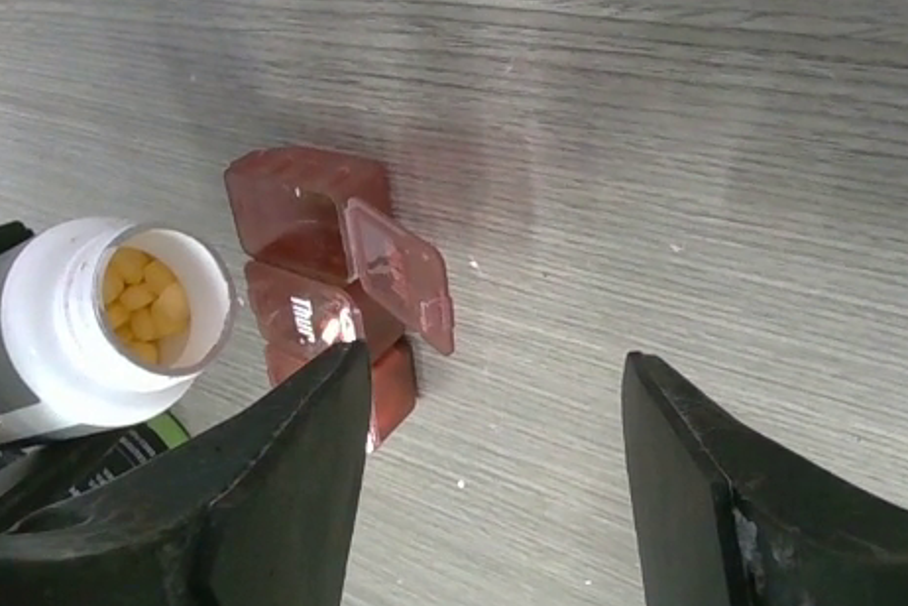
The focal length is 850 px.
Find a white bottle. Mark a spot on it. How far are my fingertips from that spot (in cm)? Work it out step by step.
Where the fingertips would meet: at (488, 368), depth ≈ 14.9 cm
White bottle: at (24, 376), depth ≈ 18.2 cm
Forward = object depth − fingertip depth = 18.2 − 14.9 = 3.3 cm
Right of the fingertips ≈ -10.1 cm
Down from the fingertips ≈ 0.6 cm
Distance = √(forward² + right² + down²) = √(3.3² + (-10.1)² + 0.6²) = 10.6 cm
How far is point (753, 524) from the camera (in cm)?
7.5
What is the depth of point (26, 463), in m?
0.212
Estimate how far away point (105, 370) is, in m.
0.181
